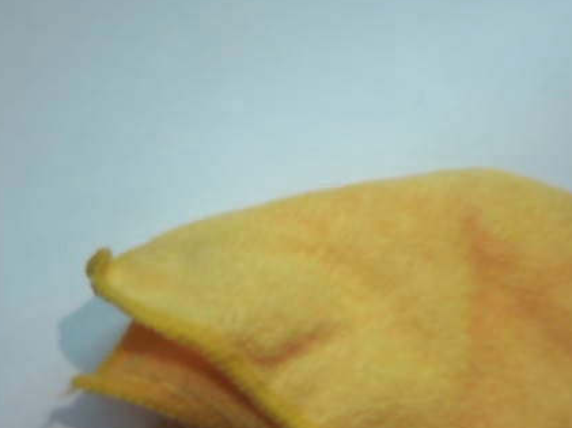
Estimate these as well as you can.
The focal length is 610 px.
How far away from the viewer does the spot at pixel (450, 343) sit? 18.0 centimetres
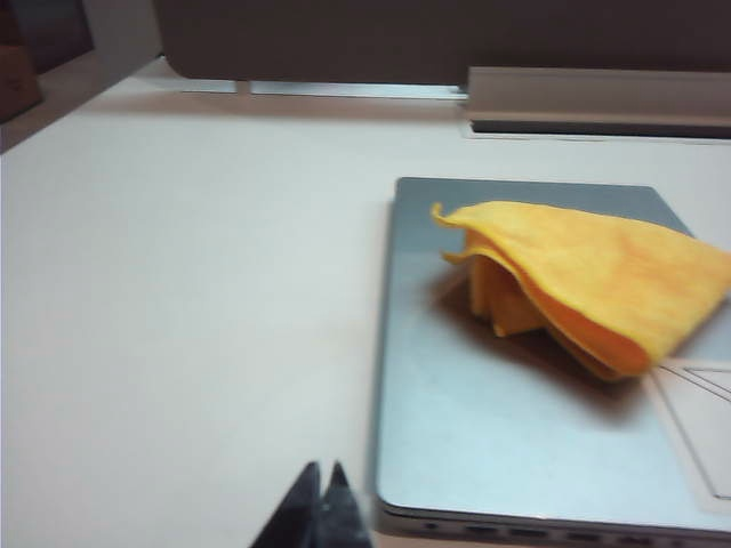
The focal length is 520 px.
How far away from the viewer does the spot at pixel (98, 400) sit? 28.2 centimetres
